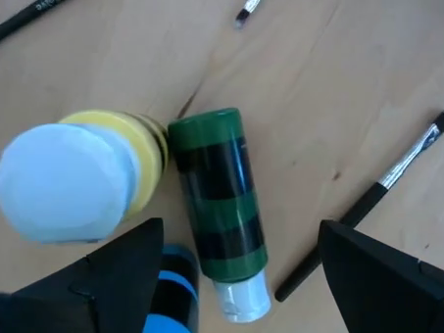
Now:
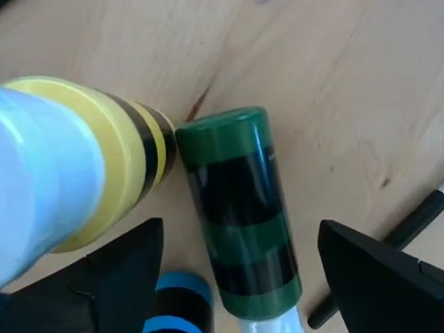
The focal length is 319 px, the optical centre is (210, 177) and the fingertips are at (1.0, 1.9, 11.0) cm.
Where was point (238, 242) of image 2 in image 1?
[215, 213]
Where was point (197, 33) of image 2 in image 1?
[187, 51]
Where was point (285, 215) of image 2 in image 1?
[254, 195]
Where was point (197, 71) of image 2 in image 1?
[186, 80]
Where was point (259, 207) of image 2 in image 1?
[231, 185]
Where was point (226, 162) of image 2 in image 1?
[207, 147]
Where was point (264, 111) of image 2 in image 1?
[237, 110]
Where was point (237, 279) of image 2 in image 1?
[215, 244]
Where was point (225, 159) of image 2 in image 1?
[207, 145]
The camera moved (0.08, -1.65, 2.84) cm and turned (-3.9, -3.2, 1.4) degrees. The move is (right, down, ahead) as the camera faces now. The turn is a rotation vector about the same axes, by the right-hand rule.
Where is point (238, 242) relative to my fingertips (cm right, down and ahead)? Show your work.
Match in image 1: (215, 213)
Lens distortion: small
With the camera's turn undone = (215, 213) rotated by (3.9, 3.2, -1.4) degrees = (233, 191)
Disparity in y = 191 - 242 = -51 px
Pixels from centre = 191 - 177 = 14 px
Depth = (focal length * move down - pixels from centre * move ahead) / disparity = (319 * (-1.65) - 14 * 2.84) / (-51) = (-526.35 - 39.76) / (-51) = -566.11 / (-51) = 11.1 cm
Right of the camera = (x - centre x) * depth / focal length = (238 - 210) * 11.1 / 319 = 1.0 cm
Down from the camera = (y - centre y) * depth / focal length = (242 - 177) * 11.1 / 319 = 2.3 cm
From the fingertips = (right, down, depth) - fingertips = (1.0, 2.3, 11.1) - (1.0, 1.9, 11.0) = (0.0, 0.4, 0.1) cm
If I closed now, would that point be between the fingertips? yes
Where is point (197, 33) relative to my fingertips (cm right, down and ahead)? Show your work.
Match in image 1: (187, 51)
Lens distortion: small
With the camera's turn undone = (187, 51) rotated by (3.9, 3.2, -1.4) degrees = (201, 26)
Disparity in y = 26 - 33 = -7 px, too small to triangulate
Depth by eye ~ 12.2 cm
Right of the camera = (x - centre x) * depth / focal length = (197 - 210) * 12.2 / 319 = -0.5 cm
Down from the camera = (y - centre y) * depth / focal length = (33 - 177) * 12.2 / 319 = -5.5 cm
From the fingertips = (right, down, depth) - fingertips = (-0.5, -5.5, 12.2) - (1.0, 1.9, 11.0) = (-1.5, -7.4, 1.2) cm
If I closed now, would that point be between the fingertips? no
